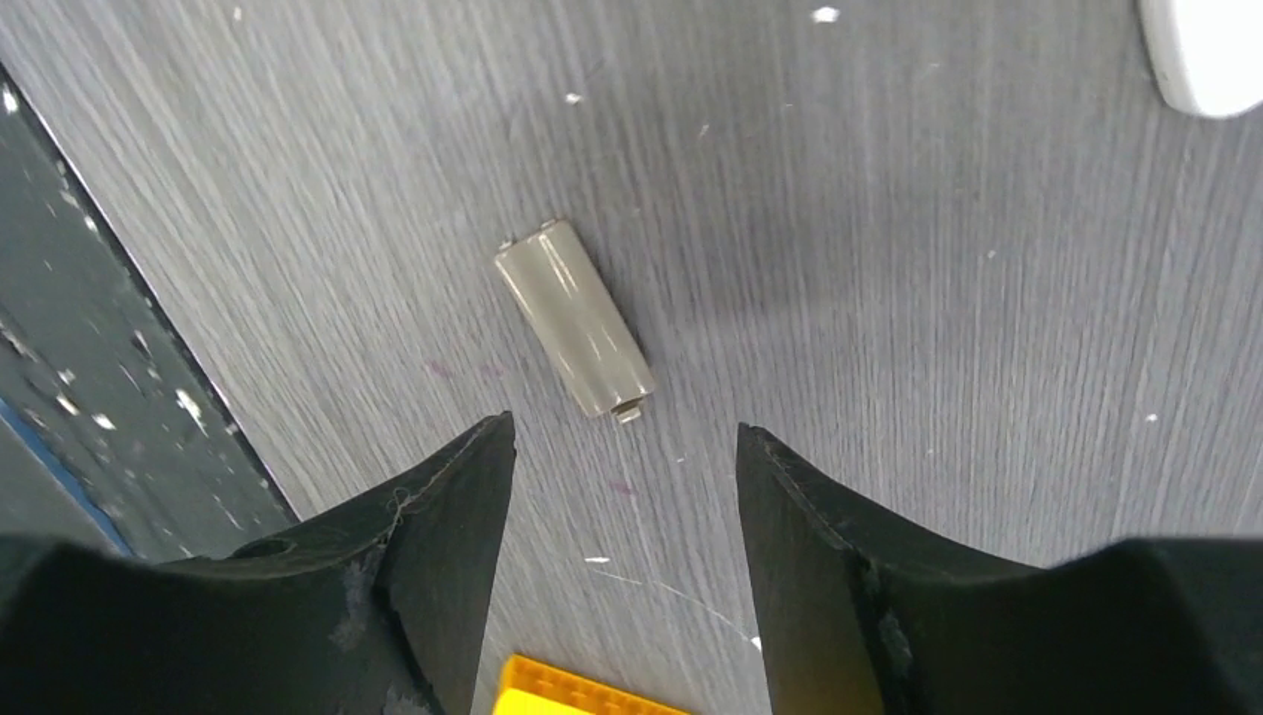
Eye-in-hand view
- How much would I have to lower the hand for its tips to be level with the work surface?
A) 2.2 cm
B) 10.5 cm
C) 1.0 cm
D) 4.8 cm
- D
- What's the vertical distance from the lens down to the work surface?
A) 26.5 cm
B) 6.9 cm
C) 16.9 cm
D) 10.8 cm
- C
